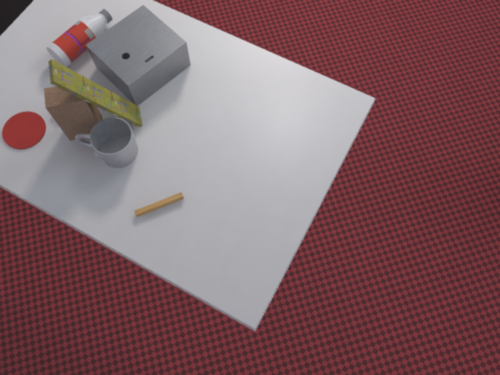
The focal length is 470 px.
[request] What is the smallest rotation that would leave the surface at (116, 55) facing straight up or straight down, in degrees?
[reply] 0
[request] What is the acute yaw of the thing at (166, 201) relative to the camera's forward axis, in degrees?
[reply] 66
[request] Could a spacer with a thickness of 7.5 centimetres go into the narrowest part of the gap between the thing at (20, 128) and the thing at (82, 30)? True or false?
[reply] true
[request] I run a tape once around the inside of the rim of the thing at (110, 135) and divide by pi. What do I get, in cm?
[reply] 8.1
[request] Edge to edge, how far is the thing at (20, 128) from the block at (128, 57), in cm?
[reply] 16.6
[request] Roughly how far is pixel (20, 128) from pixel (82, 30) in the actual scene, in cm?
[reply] 25.7
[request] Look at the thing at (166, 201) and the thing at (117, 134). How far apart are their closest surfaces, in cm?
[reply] 10.5
